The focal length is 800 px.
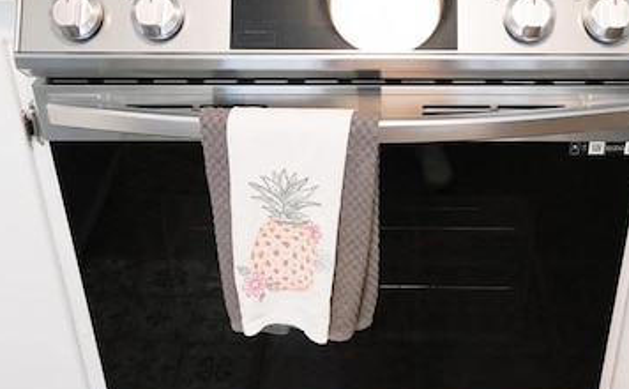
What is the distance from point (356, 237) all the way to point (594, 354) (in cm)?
43

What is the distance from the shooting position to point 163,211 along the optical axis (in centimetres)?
101

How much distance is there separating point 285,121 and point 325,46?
0.30 feet

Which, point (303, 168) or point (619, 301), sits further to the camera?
point (619, 301)

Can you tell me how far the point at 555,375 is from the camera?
1.14 meters

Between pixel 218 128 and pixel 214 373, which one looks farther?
pixel 214 373

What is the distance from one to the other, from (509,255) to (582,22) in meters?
0.32

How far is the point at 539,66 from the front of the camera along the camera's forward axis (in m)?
0.86

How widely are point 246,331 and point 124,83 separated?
34 cm

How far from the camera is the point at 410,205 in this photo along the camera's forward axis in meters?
0.97

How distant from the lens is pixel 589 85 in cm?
89

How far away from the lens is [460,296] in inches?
41.6

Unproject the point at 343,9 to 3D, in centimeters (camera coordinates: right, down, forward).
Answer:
(3, -20, 86)

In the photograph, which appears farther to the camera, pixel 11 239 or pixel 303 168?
pixel 11 239

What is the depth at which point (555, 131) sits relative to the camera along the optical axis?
2.89 ft

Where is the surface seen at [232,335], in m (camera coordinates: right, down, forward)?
(-0.11, 0.19, 1.12)

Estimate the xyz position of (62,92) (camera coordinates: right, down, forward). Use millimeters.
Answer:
(-285, -117, 939)

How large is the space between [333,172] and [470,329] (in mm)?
350

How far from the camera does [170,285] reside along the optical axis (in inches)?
42.4

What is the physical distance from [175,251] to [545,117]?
49 centimetres

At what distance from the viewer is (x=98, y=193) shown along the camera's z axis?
3.34ft
